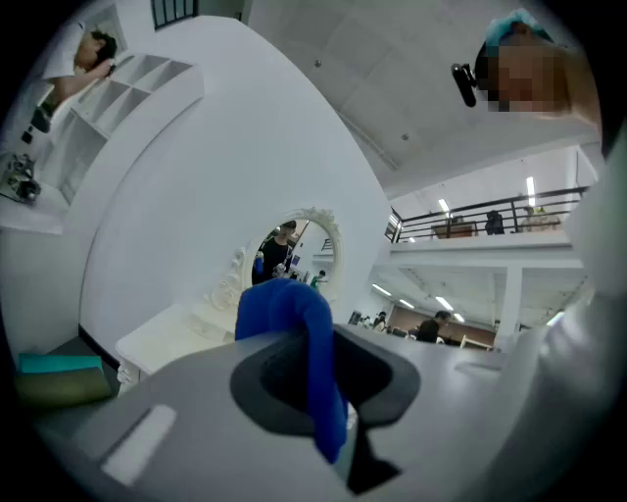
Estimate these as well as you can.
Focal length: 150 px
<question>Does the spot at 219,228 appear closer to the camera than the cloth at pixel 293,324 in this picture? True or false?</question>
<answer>false</answer>
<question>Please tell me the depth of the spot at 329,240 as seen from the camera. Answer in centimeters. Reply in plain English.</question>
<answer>The distance between the lens and the spot at 329,240 is 93.4 centimeters.</answer>
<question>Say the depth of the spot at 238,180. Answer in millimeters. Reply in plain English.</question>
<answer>The camera sees the spot at 238,180 at a depth of 713 millimeters.</answer>
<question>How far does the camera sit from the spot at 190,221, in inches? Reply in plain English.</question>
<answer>The estimated depth of the spot at 190,221 from the camera is 24.1 inches.</answer>
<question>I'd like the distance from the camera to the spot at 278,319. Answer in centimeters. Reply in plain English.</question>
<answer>Looking through the camera, the spot at 278,319 is about 9.8 centimeters away.</answer>
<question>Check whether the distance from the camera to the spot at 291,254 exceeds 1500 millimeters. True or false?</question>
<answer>false</answer>
